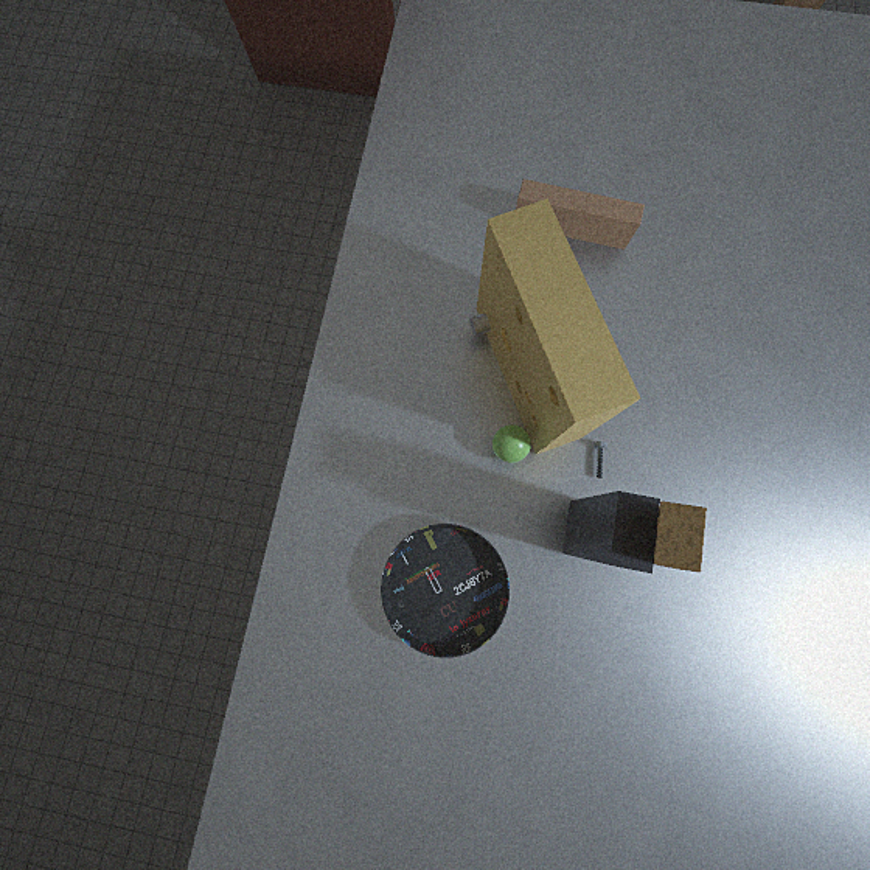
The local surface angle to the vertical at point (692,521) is 68°.
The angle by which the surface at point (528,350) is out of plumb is 0°.
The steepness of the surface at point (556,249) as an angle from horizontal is 0°.
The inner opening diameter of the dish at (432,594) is 0.124 meters.
